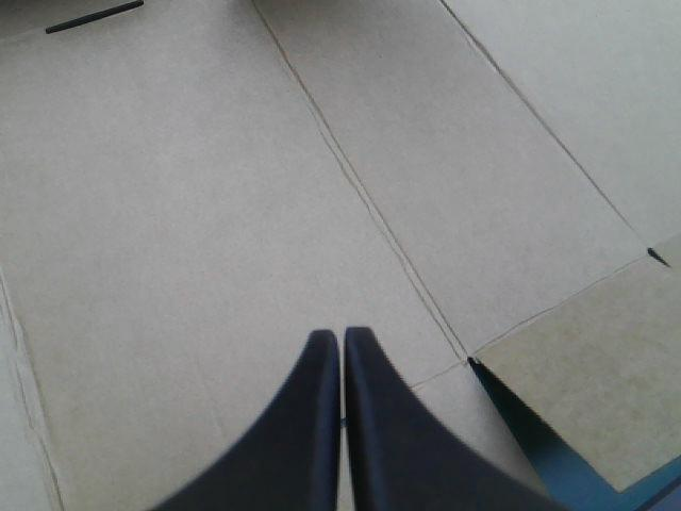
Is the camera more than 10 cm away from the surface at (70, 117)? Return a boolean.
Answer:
true
